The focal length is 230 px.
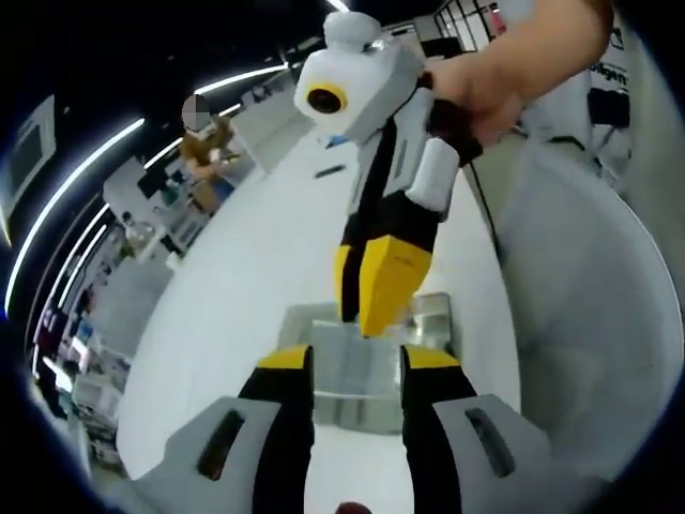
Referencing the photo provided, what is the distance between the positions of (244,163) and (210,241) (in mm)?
732

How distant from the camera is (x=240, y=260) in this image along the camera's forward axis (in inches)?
23.47

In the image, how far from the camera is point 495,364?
0.199m

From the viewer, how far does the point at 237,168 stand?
1.296 m

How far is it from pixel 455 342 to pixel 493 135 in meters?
0.228

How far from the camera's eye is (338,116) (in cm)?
13.0

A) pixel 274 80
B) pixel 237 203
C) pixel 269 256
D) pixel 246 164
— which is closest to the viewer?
pixel 269 256

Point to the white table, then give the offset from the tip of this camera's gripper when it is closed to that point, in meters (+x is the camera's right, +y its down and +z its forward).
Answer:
(257, 268), offset (-0.233, -0.004, 0.404)

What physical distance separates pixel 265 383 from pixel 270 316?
36.3 cm

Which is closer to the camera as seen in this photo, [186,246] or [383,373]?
[383,373]

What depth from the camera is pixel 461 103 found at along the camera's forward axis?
0.362 feet

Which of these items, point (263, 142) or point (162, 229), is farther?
point (162, 229)

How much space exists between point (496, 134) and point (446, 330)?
0.191 meters

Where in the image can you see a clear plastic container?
[353, 377]

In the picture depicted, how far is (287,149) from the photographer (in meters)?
1.268

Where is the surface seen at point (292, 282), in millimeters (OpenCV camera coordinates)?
(-119, 65, 437)

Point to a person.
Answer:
(203,150)

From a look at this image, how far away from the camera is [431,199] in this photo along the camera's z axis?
96mm

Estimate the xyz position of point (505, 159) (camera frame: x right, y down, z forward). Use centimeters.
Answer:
(147.4, -86.9, 169.9)

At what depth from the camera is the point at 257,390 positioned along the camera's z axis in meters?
0.062
